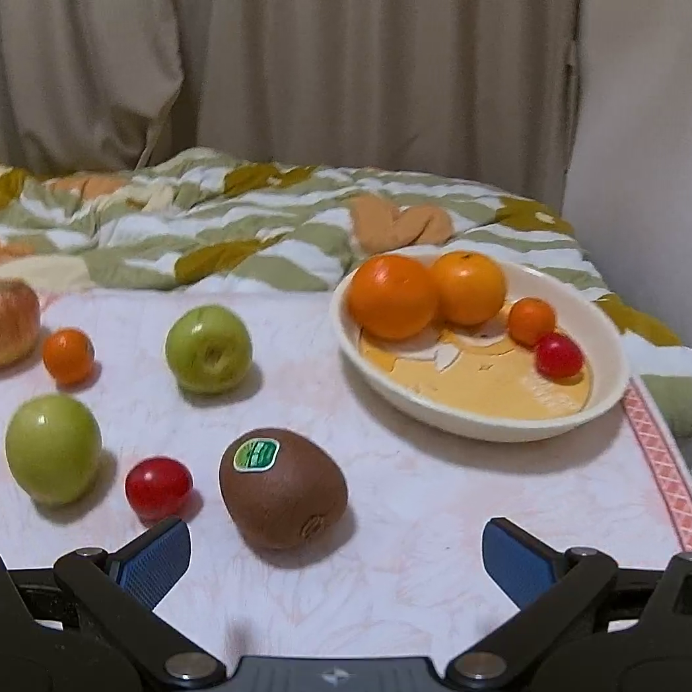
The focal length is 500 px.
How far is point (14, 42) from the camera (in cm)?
91.3
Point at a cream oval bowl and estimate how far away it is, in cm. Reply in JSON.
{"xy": [582, 320], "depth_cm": 33.0}
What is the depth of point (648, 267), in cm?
86.0
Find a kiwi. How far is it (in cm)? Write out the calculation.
Location: (284, 490)
Edges: (250, 432), (312, 539)
Size in the image = sqrt((312 - 250)^2 + (539 - 432)^2) = 124 px
Physical size ≈ 5.4 cm
Depth = focal length * physical size / size in the image = 500 * 5.4 / 124 = 21.8 cm
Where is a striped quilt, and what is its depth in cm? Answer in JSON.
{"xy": [211, 222], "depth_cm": 94.4}
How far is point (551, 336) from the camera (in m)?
0.299
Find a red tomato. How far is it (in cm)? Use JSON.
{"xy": [160, 484], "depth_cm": 21.5}
